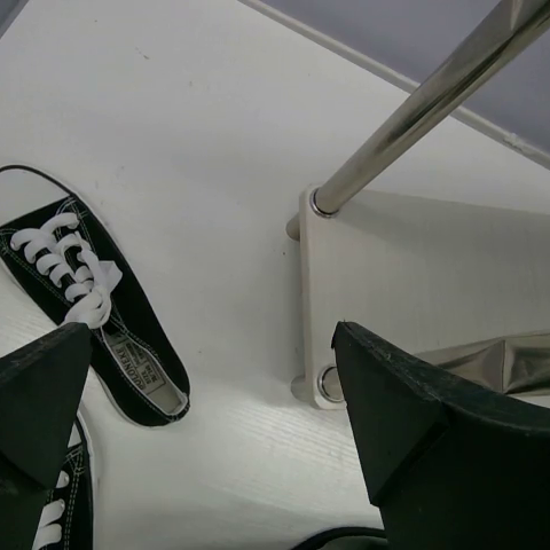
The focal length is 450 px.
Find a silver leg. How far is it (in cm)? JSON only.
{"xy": [515, 23], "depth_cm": 19.8}
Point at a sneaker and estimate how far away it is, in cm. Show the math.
Pixel: (56, 249)
Opposite edges: (54, 321), (126, 263)
Size in pixels = √((126 − 54)² + (321 − 263)²) = 92 px
Physical size ≈ 7.3 cm
Depth = focal length × physical size ÷ size in pixels = 450 × 7.3 ÷ 92 = 35.7 cm
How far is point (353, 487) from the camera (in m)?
0.408
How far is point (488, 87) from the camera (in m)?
0.541
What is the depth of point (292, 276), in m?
0.447
